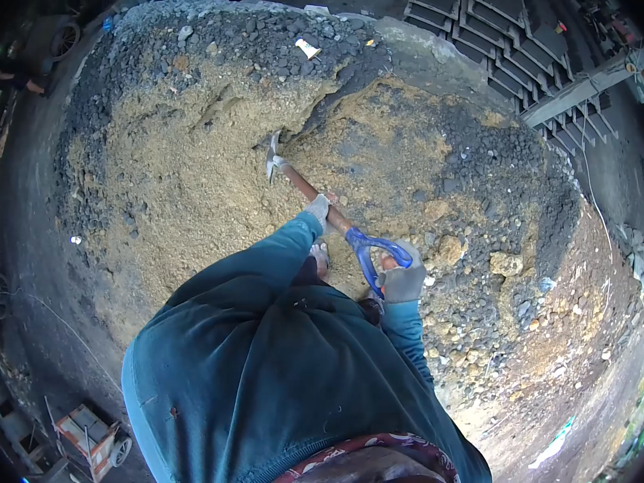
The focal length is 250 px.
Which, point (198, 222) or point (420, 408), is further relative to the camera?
point (198, 222)

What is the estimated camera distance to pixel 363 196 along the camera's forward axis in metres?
1.341

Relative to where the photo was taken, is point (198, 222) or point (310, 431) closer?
point (310, 431)

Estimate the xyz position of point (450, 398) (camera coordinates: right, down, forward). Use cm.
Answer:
(93.5, 113.5, 135.2)

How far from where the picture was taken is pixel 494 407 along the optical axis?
133.6 centimetres

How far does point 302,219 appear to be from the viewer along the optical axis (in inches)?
22.00

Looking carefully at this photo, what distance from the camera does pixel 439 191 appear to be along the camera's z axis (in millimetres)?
1289

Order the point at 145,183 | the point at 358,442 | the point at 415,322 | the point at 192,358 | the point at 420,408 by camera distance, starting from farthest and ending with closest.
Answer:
the point at 145,183 → the point at 415,322 → the point at 420,408 → the point at 192,358 → the point at 358,442

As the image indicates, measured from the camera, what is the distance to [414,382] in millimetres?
238

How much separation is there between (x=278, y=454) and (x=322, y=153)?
4.350 feet

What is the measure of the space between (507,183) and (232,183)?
150.5cm

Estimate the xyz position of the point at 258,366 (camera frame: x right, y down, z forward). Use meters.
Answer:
(-0.049, 0.095, 0.168)

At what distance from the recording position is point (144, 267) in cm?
125.2

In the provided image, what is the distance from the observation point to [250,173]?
1.155 meters

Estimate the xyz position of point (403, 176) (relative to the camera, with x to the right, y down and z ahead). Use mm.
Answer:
(455, -362, 1304)

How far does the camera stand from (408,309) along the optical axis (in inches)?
16.29

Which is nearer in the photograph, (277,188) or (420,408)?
(420,408)

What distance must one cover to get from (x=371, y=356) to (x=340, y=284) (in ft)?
3.486

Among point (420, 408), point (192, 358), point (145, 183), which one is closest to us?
point (192, 358)

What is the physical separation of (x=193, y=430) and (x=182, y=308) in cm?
11.6

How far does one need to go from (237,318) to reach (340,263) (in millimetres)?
1129

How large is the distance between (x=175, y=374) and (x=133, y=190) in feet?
5.041

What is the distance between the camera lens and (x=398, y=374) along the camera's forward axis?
0.808 feet
